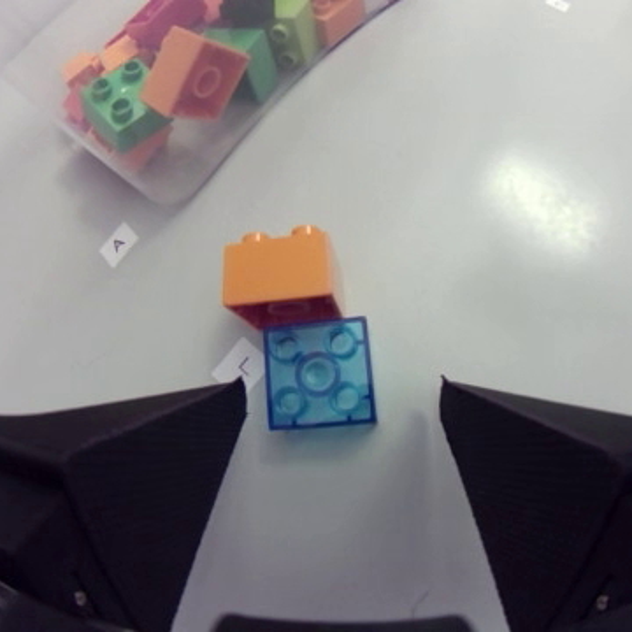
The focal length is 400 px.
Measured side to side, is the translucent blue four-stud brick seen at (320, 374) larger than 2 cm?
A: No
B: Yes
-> B
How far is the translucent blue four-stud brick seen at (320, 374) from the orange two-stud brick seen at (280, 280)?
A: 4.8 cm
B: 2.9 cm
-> B
